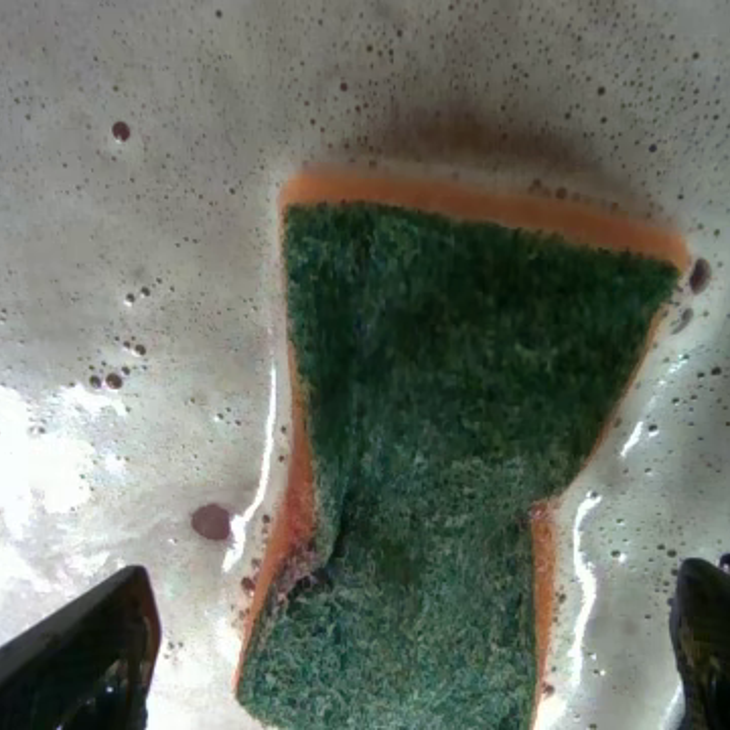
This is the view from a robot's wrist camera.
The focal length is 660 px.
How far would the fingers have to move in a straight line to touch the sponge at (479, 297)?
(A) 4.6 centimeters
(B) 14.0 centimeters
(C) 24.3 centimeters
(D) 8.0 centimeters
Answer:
A
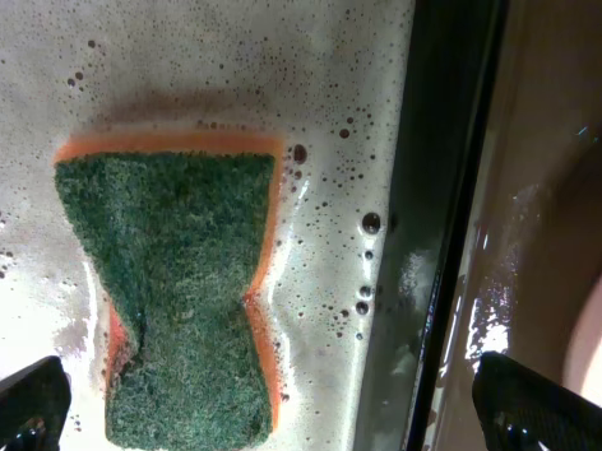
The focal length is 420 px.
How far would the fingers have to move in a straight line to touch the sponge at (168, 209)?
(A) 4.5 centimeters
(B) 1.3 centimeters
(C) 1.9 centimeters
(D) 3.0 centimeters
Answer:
A
